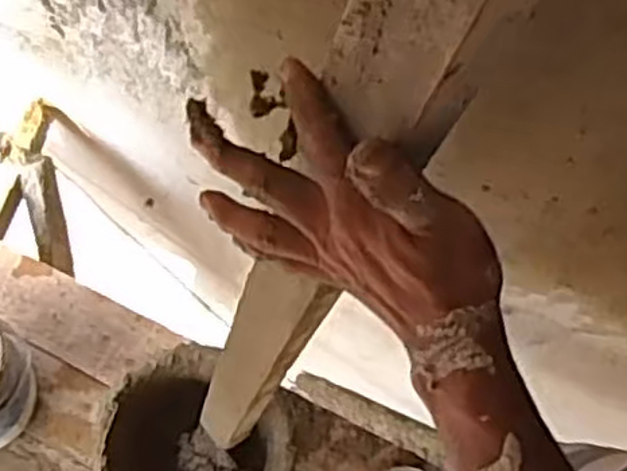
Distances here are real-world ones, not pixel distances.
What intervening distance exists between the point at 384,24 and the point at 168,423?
36.94 inches

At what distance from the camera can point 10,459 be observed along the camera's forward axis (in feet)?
3.963

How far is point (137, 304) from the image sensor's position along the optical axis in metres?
1.935

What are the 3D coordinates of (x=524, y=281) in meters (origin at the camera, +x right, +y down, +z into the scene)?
(0.306, 0.072, 1.342)

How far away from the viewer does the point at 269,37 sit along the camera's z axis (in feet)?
3.406

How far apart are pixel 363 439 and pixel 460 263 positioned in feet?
2.902

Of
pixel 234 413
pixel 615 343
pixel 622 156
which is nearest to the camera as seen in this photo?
pixel 234 413

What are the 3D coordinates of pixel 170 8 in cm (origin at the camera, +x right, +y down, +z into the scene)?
(-17.5, -27.1, 110.0)

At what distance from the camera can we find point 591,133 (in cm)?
96.6

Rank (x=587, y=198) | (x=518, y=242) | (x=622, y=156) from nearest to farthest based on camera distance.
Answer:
(x=622, y=156)
(x=587, y=198)
(x=518, y=242)

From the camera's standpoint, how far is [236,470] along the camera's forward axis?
1.139 m

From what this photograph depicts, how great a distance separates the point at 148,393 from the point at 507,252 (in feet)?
1.746

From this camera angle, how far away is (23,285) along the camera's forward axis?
129.6 cm

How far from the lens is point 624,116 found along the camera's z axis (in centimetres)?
91.0

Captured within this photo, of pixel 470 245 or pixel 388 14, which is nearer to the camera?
pixel 388 14

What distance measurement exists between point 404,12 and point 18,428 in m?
1.050

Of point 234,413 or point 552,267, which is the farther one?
point 552,267

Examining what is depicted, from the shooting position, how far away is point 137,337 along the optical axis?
1283 millimetres

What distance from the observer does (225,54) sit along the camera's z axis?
1114mm

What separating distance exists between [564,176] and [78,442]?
742mm

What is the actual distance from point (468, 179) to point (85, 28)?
55.3 cm

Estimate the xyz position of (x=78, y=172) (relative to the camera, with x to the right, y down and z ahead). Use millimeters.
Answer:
(-453, -119, 1700)

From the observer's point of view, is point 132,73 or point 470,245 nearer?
point 470,245
